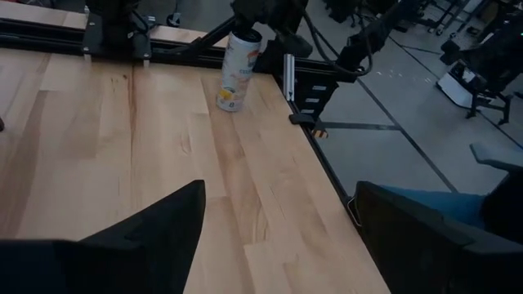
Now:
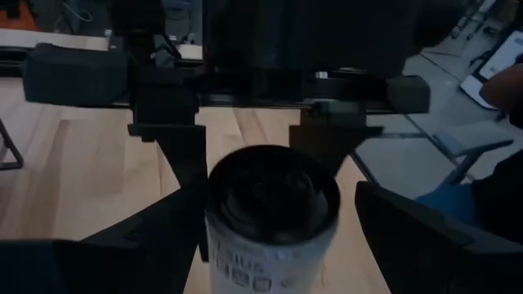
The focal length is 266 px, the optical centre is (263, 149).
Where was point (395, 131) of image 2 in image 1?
[372, 122]
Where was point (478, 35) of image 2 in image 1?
[461, 34]
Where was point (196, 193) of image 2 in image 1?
on the gripper
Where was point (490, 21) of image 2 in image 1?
[474, 21]
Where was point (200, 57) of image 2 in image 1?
[179, 39]
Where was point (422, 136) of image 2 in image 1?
[397, 129]
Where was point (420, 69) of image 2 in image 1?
[402, 64]
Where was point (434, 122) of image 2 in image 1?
[411, 118]
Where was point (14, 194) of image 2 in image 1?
out of view
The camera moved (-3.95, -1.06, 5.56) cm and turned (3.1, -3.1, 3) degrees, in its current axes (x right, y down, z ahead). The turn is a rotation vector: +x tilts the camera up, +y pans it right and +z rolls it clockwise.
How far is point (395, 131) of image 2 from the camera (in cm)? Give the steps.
In image 1: (372, 122)
Lens distortion: small
Without the rotation = (372, 122) rotated by (-3.1, 3.1, -3) degrees = (387, 130)
Shift in x = 387 − 395 = -8 px, too small to triangulate
Estimated depth ≈ 227.2 cm
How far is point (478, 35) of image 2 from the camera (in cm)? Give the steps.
In image 1: (461, 34)
Lens distortion: small
Without the rotation = (461, 34) rotated by (-3.1, 3.1, -3) degrees = (473, 36)
Shift in x = 473 − 478 = -5 px, too small to triangulate
Estimated depth ≈ 445.8 cm
